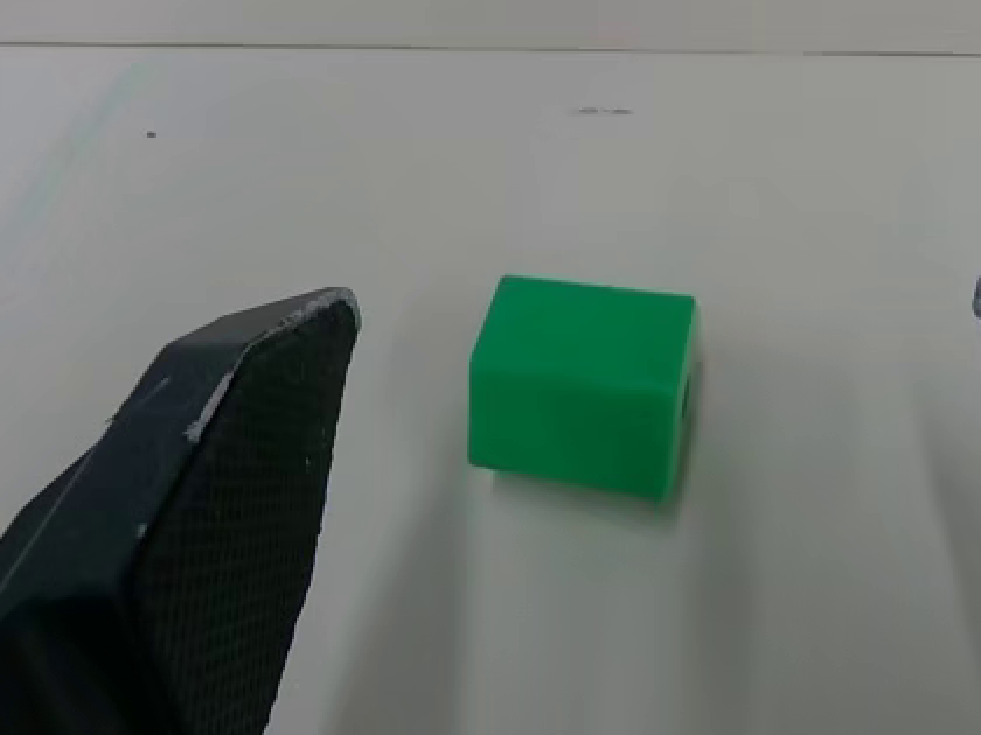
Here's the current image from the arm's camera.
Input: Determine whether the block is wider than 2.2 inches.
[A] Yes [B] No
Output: [B] No
